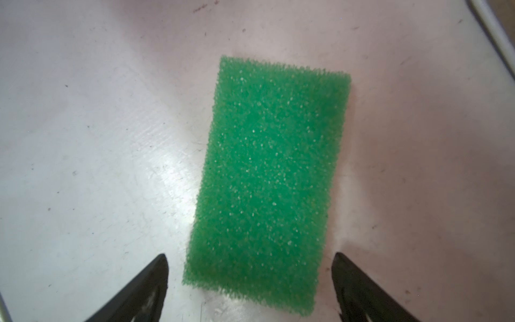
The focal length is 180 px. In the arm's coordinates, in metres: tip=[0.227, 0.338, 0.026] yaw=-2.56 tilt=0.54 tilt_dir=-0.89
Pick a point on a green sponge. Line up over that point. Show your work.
Green sponge: pixel (258, 239)
Where the gripper would land: (251, 252)
Offset right in the picture ≈ 0.005 m
Offset up in the picture ≈ 0.008 m
Picture right, in the arm's axes = (cos(yaw), sin(yaw)) = (cos(-2.56), sin(-2.56)) = (-0.836, -0.549)
Picture up, in the arm's axes = (-sin(yaw), cos(yaw)) = (0.549, -0.836)
Move = offset right × picture right + offset up × picture up = 0.005 × (-0.836, -0.549) + 0.008 × (0.549, -0.836) = (0.000, -0.009) m
Target = tip + move = (0.227, 0.338) + (0.000, -0.009) = (0.227, 0.329) m
Distance to move = √(0.000² + (-0.009)²) = 0.009 m
Lined up to begin with (within 0.02 m)? 0.009 < 0.02, so yes
